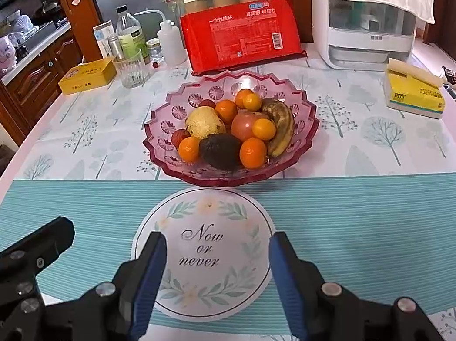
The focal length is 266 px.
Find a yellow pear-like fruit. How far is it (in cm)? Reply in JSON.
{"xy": [204, 122], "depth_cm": 41.1}
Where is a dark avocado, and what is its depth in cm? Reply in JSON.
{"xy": [220, 151], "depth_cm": 37.1}
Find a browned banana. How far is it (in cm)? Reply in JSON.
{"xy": [284, 126], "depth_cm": 38.5}
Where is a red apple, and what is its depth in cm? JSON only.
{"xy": [244, 124], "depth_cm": 40.8}
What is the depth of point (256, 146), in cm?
37.0
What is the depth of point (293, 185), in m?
0.386
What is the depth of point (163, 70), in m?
0.689
